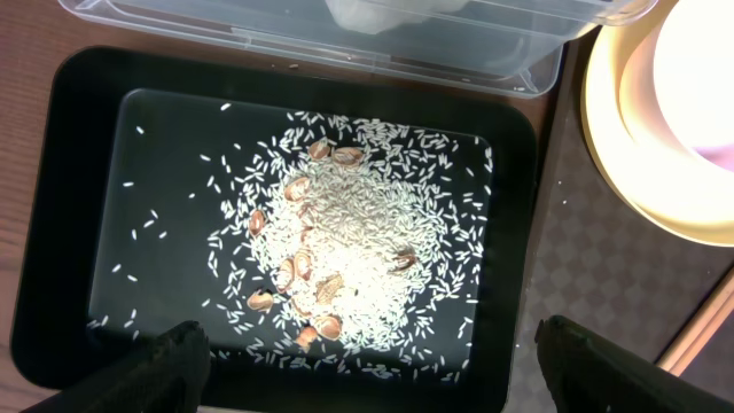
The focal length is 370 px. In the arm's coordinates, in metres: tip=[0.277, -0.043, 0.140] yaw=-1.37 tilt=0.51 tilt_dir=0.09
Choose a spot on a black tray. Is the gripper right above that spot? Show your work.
Black tray: at (60, 353)
Where the gripper would land: (352, 271)
Gap right in the picture ≈ -0.171 m
Gap up in the picture ≈ -0.048 m
Picture right, in the arm's axes = (cos(yaw), sin(yaw)) = (cos(-1.37), sin(-1.37)) = (0.199, -0.980)
Picture up, in the arm's axes = (-sin(yaw), cos(yaw)) = (0.980, 0.199)
Move = gap right * picture right + gap up * picture up = -0.171 * (0.199, -0.980) + (-0.048) * (0.980, 0.199) = (-0.081, 0.158) m
Target = tip + move = (0.277, -0.043) + (-0.081, 0.158) = (0.196, 0.115) m
Distance to move = sqrt((-0.081)^2 + 0.158^2) = 0.178 m
Lined up (within 0.02 m)? 0.178 >= 0.02, so no
